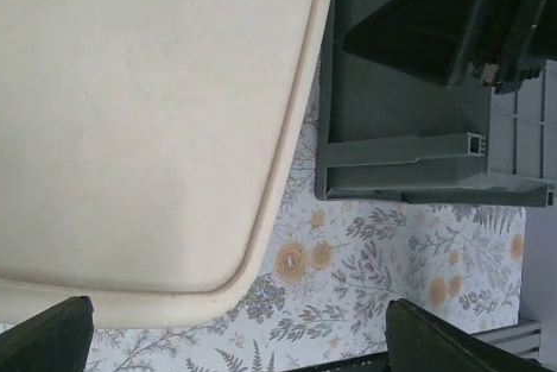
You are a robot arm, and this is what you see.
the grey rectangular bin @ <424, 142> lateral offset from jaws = 14.8 centimeters to the right
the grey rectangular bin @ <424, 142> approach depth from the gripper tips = 25.0 centimeters
